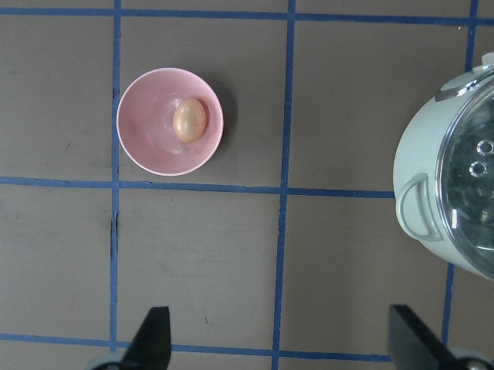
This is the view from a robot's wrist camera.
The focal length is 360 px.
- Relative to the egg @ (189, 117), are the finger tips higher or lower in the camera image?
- Lower.
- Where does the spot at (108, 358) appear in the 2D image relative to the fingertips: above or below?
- Below.
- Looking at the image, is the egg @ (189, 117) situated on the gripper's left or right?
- Left.
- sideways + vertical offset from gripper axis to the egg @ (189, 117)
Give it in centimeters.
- Left 8.9 cm, up 11.4 cm.
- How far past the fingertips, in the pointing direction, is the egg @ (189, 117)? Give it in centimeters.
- Approx. 31.2 cm.
